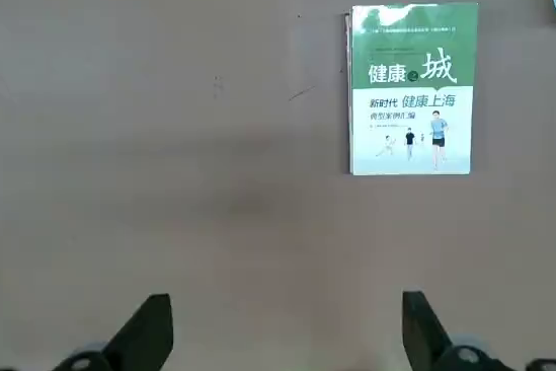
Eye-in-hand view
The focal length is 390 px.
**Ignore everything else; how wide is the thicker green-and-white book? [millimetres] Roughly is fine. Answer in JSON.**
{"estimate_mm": 179}

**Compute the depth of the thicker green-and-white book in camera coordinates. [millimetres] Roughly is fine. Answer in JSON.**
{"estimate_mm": 560}

